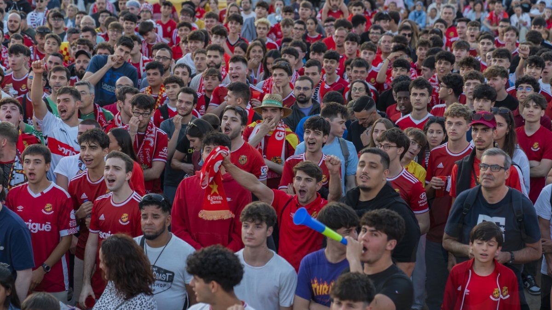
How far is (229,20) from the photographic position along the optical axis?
90.6 ft

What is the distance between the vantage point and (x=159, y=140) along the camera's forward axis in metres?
16.2

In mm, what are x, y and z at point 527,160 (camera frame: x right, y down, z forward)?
(2477, 50, 14203)

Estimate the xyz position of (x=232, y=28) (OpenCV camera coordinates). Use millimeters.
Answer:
(-843, -2428, 27672)

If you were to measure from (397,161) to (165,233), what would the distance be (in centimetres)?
281

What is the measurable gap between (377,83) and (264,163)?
9.11 m

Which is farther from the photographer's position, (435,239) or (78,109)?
(78,109)

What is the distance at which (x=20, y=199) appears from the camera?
1303 centimetres

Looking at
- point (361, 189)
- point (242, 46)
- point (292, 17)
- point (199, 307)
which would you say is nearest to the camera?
point (199, 307)

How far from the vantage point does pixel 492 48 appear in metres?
25.7

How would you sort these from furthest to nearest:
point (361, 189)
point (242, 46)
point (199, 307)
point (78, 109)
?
point (242, 46), point (78, 109), point (361, 189), point (199, 307)

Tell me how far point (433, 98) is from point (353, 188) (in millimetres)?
8768

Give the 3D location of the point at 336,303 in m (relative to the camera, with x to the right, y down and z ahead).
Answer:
(0.35, 0.86, 8.36)

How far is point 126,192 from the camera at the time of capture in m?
12.8

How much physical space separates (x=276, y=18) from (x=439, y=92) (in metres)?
15.8

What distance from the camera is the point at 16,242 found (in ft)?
38.4

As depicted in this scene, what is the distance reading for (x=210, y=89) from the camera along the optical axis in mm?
20156

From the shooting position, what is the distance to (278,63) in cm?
1987

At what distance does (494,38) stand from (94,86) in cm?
990

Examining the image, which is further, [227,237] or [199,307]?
[227,237]

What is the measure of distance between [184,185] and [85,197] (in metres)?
1.51

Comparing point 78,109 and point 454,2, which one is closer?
point 78,109

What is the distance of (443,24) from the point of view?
32844 mm
